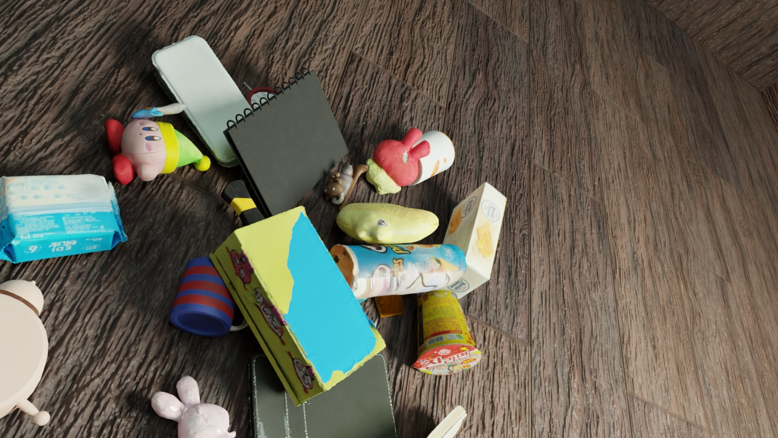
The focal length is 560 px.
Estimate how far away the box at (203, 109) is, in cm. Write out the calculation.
Opposite edges: (157, 50), (237, 164)
Real size ≈ 21.8 cm
Size in the image = √((237 - 157)² + (164 - 50)²) = 139 px
Depth = focal length × real size / size in the image = 560 × 21.8 / 139 = 87.8 cm
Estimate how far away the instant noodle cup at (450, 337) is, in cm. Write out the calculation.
Opposite edges: (445, 289), (445, 374)
Real size ≈ 13.5 cm
Size in the image = 374 - 289 = 85 px
Depth = focal length × real size / size in the image = 560 × 13.5 / 85 = 88.9 cm
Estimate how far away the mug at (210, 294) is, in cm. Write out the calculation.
Opposite edges: (195, 258), (236, 331)
Real size ≈ 10.9 cm
Size in the image = √((236 - 195)² + (331 - 258)²) = 84 px
Depth = focal length × real size / size in the image = 560 × 10.9 / 84 = 72.7 cm
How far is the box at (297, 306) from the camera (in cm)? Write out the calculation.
Opposite edges: (246, 225), (340, 382)
Real size ≈ 23.0 cm
Size in the image = √((340 - 246)² + (382 - 225)²) = 183 px
Depth = focal length × real size / size in the image = 560 × 23.0 / 183 = 70.4 cm
